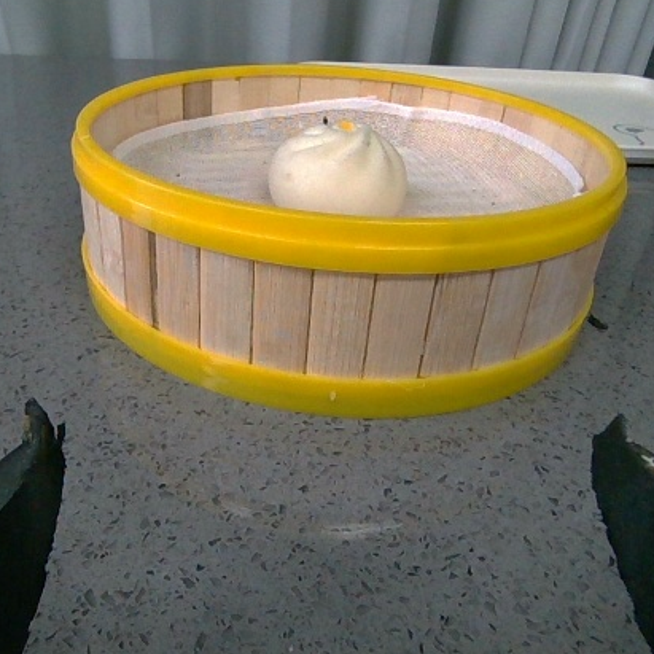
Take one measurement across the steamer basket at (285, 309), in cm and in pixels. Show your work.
Real size ≈ 17.6 cm
Edges: (83, 211), (595, 270)
Apparent size = √((595 − 83)² + (270 − 211)²) = 515 px
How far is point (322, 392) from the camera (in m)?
0.197
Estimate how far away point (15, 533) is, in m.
0.082
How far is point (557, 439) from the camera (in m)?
0.199
